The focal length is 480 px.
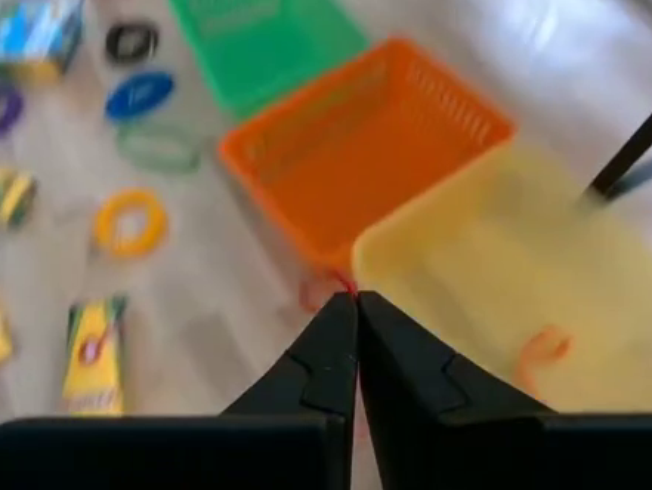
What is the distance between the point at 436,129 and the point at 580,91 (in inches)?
5.03

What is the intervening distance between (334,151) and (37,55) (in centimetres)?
26.6

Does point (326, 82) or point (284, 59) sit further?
point (284, 59)

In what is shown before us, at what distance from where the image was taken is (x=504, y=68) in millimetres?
387

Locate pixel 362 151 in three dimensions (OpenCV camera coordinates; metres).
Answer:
(0.027, -0.068, 0.352)

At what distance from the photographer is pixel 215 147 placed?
0.370 m

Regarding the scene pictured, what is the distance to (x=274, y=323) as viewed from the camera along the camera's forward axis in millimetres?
301

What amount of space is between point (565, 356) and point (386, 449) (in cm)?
23.8

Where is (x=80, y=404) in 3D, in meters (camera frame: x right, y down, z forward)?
(-0.135, 0.088, 0.264)

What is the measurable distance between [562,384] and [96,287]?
29.5 cm

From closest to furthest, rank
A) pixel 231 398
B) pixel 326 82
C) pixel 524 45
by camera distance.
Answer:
1. pixel 231 398
2. pixel 326 82
3. pixel 524 45

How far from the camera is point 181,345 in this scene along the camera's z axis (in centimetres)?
29.9

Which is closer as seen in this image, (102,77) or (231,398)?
(231,398)

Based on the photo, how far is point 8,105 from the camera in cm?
40.0

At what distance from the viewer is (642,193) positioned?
0.326 m

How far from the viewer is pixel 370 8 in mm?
432

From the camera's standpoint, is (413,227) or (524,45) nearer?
(413,227)

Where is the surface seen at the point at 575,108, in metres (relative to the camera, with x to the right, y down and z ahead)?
(0.189, -0.103, 0.363)

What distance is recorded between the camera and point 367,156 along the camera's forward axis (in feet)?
1.150

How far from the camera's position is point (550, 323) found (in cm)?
29.0

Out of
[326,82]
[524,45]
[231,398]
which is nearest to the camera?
[231,398]

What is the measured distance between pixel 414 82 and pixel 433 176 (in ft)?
0.220

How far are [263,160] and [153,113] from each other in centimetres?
12.8
